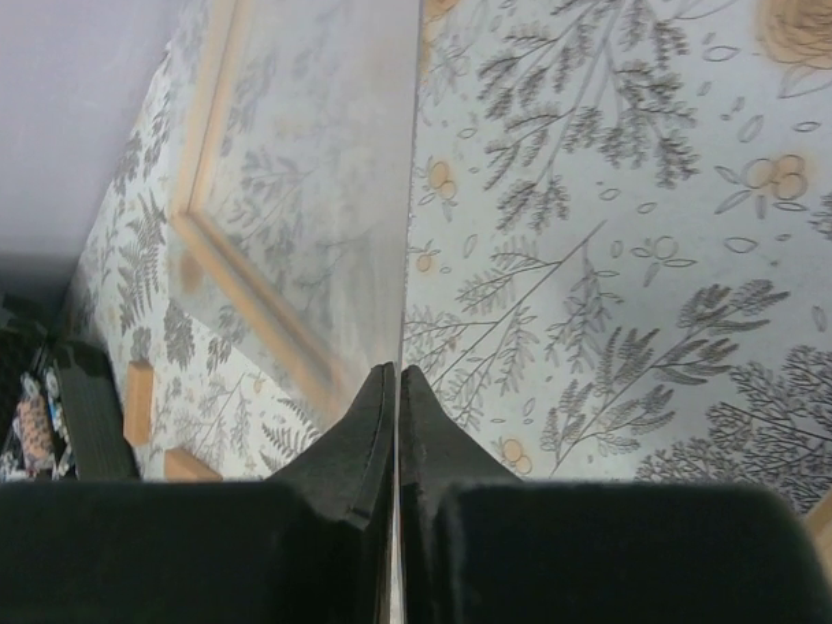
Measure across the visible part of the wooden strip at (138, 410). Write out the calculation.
Actual size ~ 7.9 cm
Opposite edges: (136, 445), (141, 362)
Size in pixels = sqrt((141 - 136)**2 + (445 - 362)**2) = 83 px
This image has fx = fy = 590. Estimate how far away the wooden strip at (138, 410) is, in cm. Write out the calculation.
Depth = focal length * actual size / size in pixels = 590 * 7.9 / 83 = 56.2 cm
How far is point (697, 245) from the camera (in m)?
0.198
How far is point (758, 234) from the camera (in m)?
0.184
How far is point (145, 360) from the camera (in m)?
0.545
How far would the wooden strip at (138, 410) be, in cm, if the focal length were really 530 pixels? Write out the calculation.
Depth = focal length * actual size / size in pixels = 530 * 7.9 / 83 = 50.4 cm
